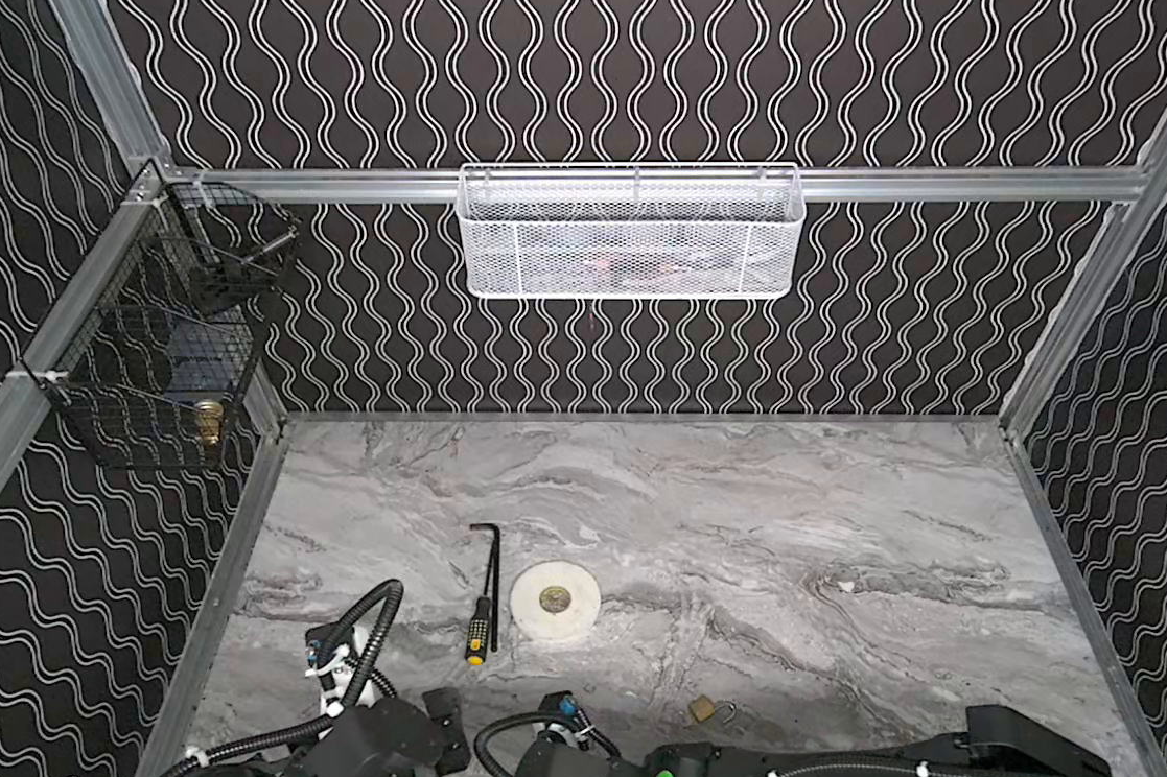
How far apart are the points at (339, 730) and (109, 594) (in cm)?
53.3
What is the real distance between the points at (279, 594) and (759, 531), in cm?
65.2
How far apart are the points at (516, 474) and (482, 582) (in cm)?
19.0
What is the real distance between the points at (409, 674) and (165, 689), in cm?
31.6
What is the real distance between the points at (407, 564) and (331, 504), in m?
0.17
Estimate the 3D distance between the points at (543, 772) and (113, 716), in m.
0.58
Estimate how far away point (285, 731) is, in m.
0.51
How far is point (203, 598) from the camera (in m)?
1.07
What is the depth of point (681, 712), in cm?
92.4
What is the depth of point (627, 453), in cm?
118.6
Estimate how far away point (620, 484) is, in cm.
114.2
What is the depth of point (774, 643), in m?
0.98
